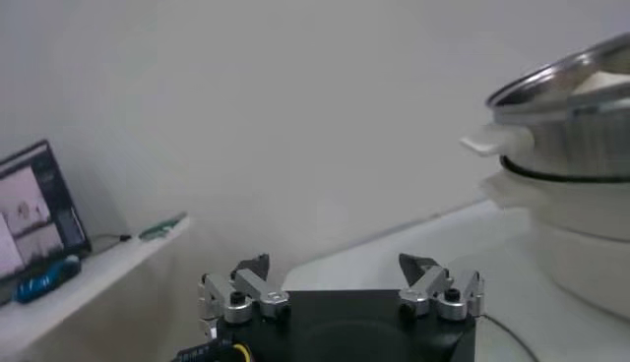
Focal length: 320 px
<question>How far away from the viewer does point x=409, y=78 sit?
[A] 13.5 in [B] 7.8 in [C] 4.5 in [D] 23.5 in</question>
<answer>D</answer>
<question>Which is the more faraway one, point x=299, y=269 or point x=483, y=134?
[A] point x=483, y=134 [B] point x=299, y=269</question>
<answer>B</answer>
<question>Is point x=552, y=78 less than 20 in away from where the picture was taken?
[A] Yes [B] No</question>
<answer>A</answer>
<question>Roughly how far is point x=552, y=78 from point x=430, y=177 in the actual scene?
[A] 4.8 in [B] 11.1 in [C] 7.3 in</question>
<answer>B</answer>
